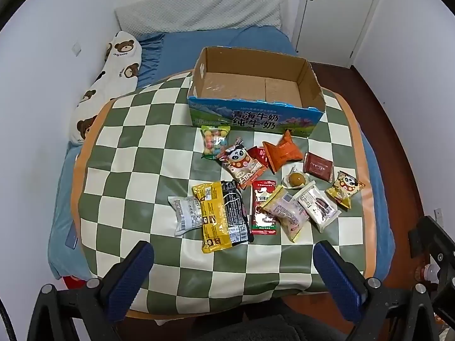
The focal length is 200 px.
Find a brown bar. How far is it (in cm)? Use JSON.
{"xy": [318, 165], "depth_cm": 49.4}
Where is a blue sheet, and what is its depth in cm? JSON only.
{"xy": [181, 46], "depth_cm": 115.9}
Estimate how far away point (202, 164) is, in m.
0.493
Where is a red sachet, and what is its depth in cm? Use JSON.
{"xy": [264, 211], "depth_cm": 46.5}
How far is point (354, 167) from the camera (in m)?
0.496
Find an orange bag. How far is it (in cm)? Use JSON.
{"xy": [282, 152], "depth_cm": 46.7}
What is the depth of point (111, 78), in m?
0.990
